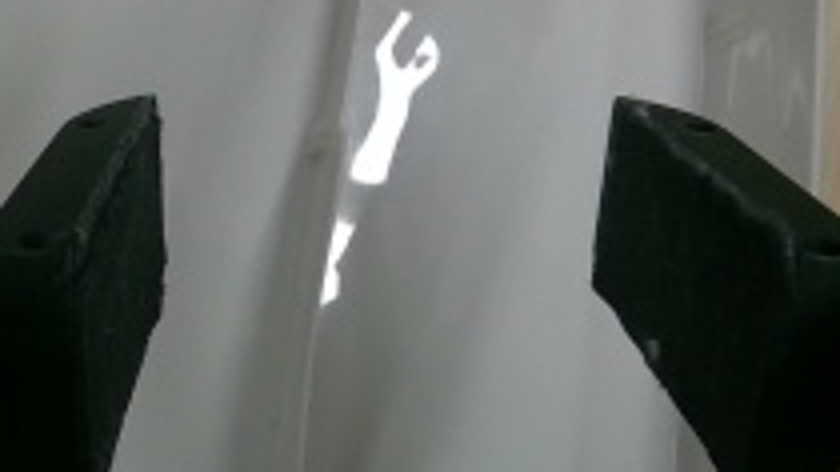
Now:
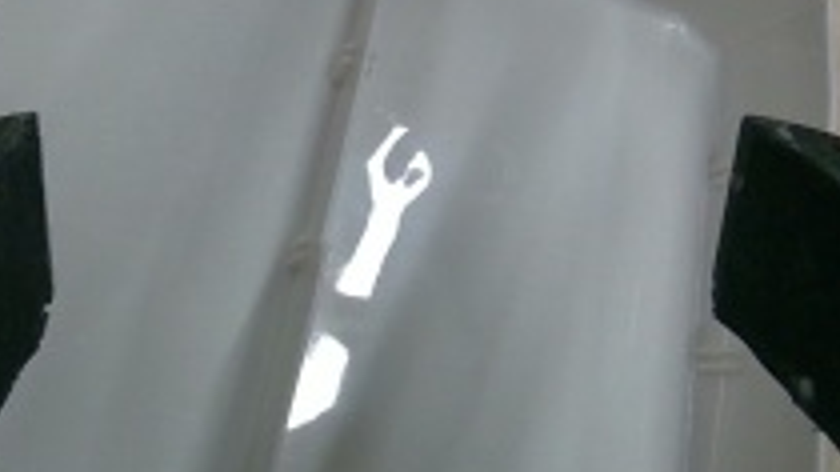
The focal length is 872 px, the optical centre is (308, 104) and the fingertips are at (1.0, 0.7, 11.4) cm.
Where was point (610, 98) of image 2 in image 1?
out of view
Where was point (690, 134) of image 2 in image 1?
[686, 1]
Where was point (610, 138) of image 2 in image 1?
[608, 10]
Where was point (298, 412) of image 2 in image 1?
[329, 294]
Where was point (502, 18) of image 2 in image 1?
out of view
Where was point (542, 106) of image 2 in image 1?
out of view
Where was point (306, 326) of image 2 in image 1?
[331, 211]
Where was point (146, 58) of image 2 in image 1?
out of view
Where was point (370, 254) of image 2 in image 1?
[382, 137]
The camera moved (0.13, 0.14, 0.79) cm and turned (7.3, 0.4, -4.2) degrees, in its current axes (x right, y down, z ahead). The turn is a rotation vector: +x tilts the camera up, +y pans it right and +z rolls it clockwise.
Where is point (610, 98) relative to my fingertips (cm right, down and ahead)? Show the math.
In image 1: out of view, so can't triangulate
Depth ≈ 19.0 cm
Right of the camera = (x - centre x) × depth / focal length = (610 - 308) × 19.0 / 872 = 6.6 cm
Down from the camera = (y - centre y) × depth / focal length = (98 - 104) × 19.0 / 872 = -0.1 cm
Offset = (right, down, depth) - fingertips = (6.6, -0.1, 19.0) - (1.0, 0.7, 11.4) = (5.6, -0.8, 7.6) cm
Between the fingers? no
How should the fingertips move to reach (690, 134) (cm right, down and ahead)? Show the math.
In image 1: (686, 1)
Lens distortion: small, but there's too little parallax to triangulate reliably
Depth ≈ 18.9 cm
Right of the camera = (x - centre x) × depth / focal length = (690 - 308) × 18.9 / 872 = 8.3 cm
Down from the camera = (y - centre y) × depth / focal length = (134 - 104) × 18.9 / 872 = 0.7 cm
Offset = (right, down, depth) - fingertips = (8.3, 0.7, 18.9) - (1.0, 0.7, 11.4) = (7.3, 0.0, 7.5) cm
Between the fingers? no
